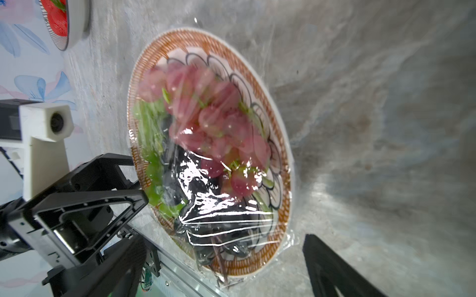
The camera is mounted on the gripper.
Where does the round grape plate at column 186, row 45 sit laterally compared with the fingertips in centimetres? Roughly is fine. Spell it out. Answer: Three centimetres to the left
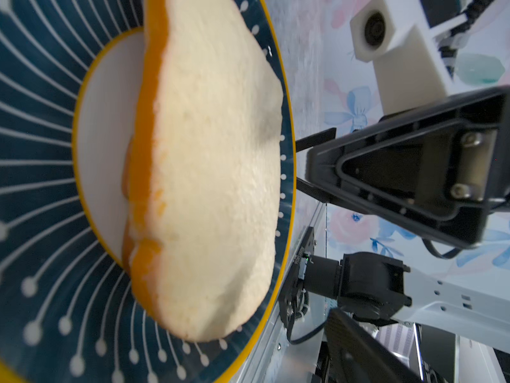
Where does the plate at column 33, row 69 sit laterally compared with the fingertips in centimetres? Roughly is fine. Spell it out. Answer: Six centimetres to the left
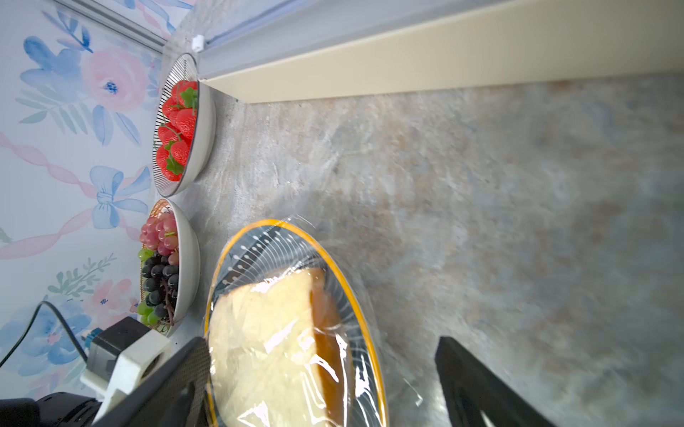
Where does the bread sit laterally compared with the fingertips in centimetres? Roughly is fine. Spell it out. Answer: Three centimetres to the left
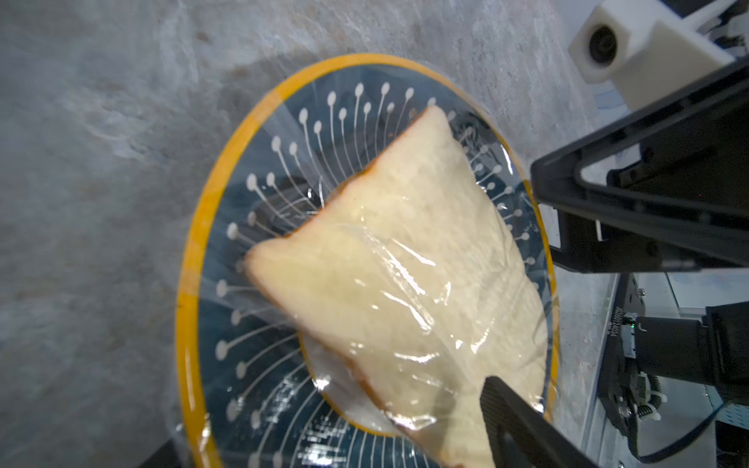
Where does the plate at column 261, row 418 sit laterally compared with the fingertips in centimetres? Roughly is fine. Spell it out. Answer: Four centimetres to the left
